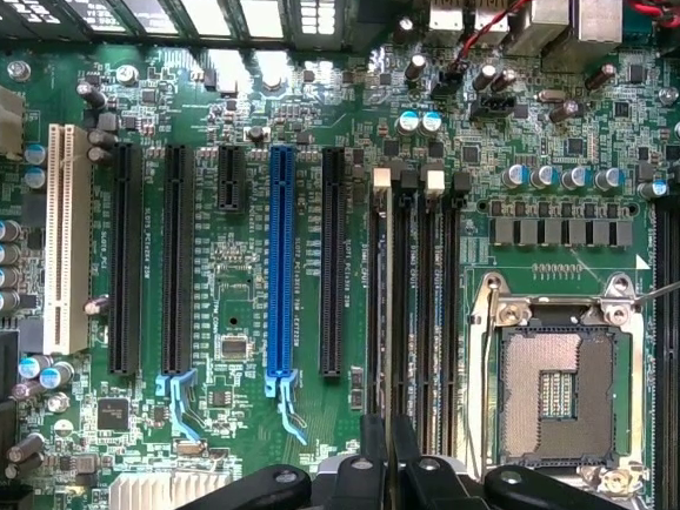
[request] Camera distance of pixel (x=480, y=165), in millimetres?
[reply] 195 mm.
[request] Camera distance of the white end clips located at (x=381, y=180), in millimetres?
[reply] 175 mm.
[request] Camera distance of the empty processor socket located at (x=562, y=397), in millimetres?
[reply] 193 mm.
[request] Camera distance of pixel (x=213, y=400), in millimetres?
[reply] 189 mm.
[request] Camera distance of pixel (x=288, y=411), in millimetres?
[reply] 178 mm.
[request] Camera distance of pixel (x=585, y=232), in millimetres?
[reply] 193 mm.
